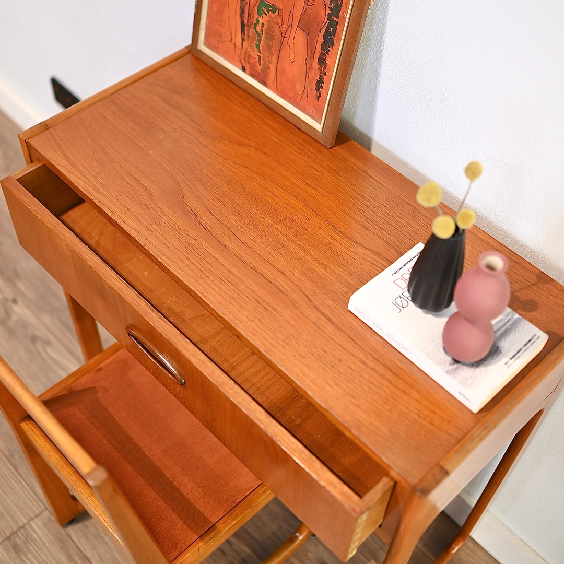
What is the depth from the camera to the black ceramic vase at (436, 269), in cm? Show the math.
Edges: (456, 226), (427, 312)
Physical span across the view ≈ 10.8 cm
Span in pixels = √((456 - 427)² + (312 - 226)²) = 91 px
Focal length ≈ 690 px
Depth = focal length × physical span / span in pixels = 690 × 10.8 / 91 = 81.9 cm
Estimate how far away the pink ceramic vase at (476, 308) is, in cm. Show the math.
Edges: (499, 252), (456, 361)
Physical span across the view ≈ 13.1 cm
Span in pixels = √((499 - 456)² + (361 - 252)²) = 117 px
Depth = focal length × physical span / span in pixels = 690 × 13.1 / 117 = 77.3 cm
